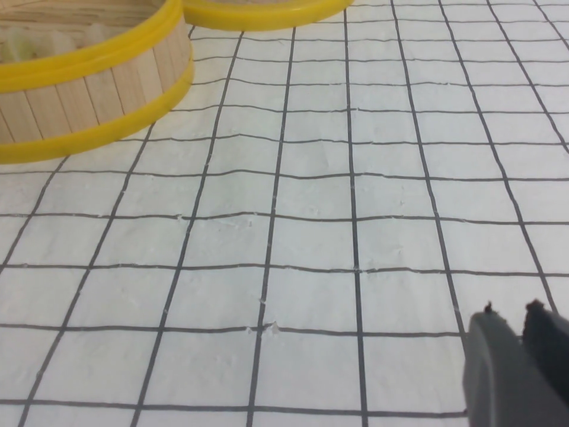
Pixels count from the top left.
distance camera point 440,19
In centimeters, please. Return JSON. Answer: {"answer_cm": 53}
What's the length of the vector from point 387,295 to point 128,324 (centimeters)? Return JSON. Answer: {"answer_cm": 13}
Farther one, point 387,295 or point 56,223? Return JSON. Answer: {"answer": "point 56,223"}
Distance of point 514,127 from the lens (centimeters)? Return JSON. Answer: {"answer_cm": 39}
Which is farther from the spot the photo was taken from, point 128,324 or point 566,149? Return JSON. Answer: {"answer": "point 566,149"}
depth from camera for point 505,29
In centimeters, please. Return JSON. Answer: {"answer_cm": 51}
